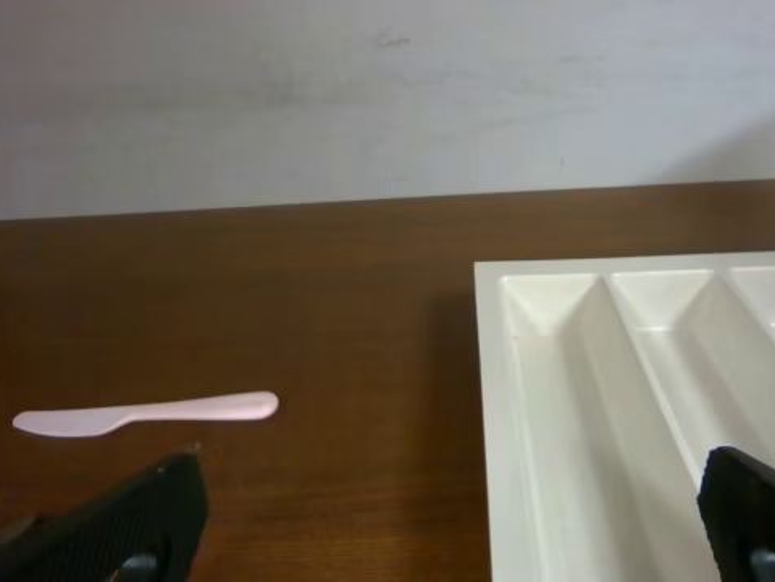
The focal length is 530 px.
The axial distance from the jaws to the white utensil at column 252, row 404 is 20.2 centimetres.
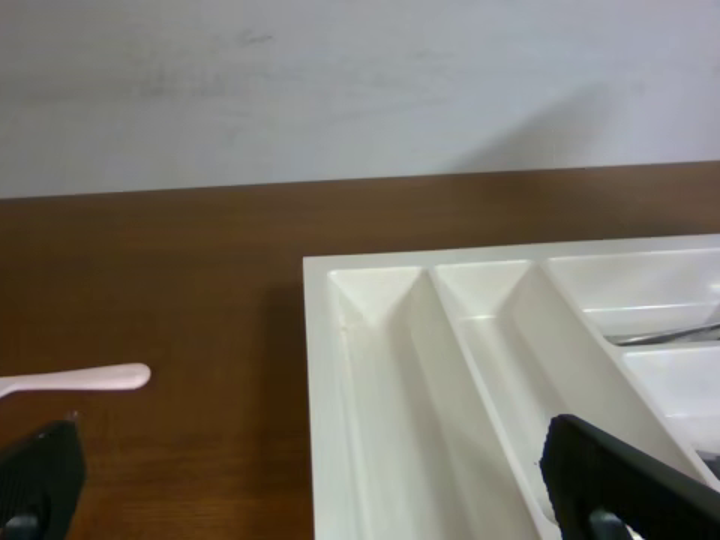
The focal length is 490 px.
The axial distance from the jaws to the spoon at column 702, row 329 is 23.4 centimetres.
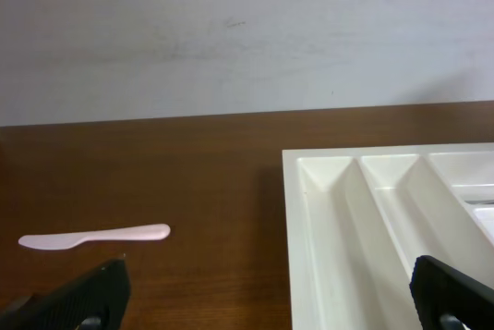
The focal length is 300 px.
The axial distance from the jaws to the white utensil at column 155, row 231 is 20.2 centimetres.
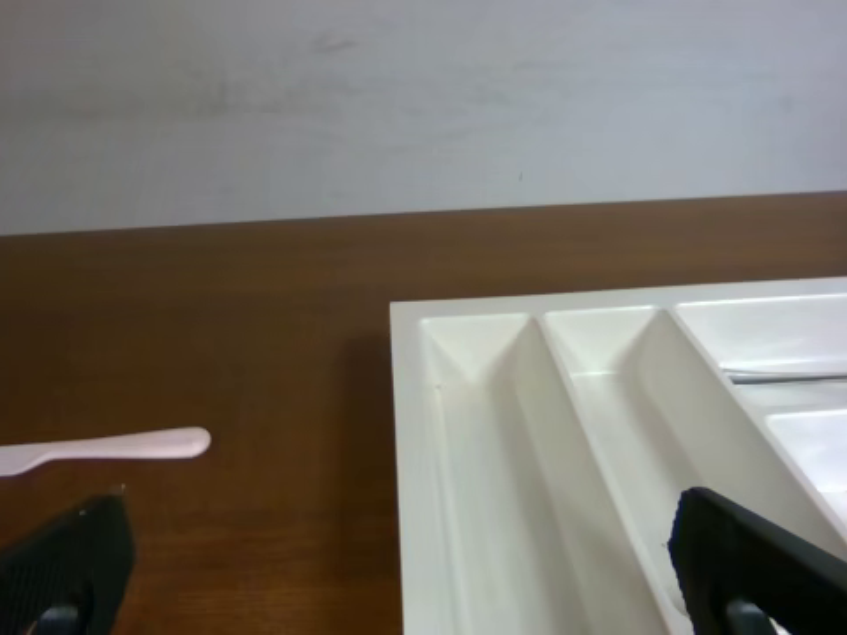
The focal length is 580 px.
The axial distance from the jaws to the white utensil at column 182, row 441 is 20.3 centimetres.
